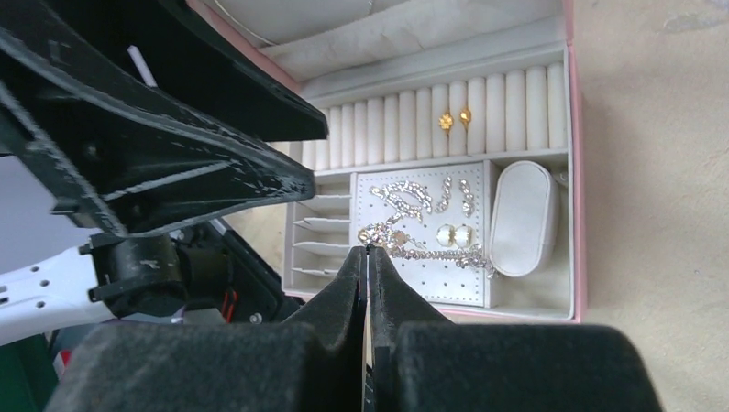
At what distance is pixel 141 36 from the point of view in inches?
6.60

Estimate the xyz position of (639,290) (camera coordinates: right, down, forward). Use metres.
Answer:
(0.194, 0.060, 0.274)

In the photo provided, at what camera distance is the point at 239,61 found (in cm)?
17.6

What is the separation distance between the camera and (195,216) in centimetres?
16.6

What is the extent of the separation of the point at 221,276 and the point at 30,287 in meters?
0.170

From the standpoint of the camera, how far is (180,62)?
0.175 m

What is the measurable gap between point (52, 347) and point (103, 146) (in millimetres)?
762

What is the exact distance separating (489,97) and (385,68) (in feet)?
0.269

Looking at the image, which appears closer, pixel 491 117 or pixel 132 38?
pixel 132 38

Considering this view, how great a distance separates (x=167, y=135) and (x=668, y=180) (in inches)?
12.23

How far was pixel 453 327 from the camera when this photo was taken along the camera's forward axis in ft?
0.111

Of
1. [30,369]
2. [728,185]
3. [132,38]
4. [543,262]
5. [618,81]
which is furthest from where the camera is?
[30,369]

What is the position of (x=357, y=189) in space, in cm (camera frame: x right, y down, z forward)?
(-0.6, -1.3, 31.8)

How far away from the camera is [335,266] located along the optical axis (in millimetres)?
336

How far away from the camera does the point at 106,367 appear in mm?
32

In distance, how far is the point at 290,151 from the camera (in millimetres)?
351

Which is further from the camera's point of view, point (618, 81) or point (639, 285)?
point (618, 81)

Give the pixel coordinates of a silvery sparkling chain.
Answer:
(437, 254)
